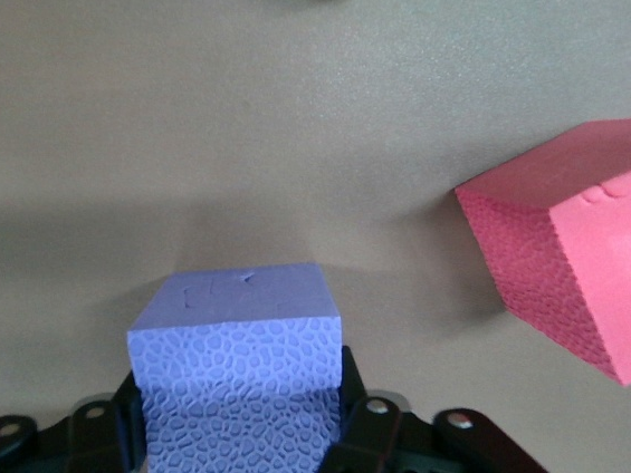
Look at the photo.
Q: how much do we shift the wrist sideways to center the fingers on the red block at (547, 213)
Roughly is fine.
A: Right by 9 centimeters
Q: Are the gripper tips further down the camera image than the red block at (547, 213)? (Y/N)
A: Y
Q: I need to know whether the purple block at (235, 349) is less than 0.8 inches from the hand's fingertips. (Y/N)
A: N
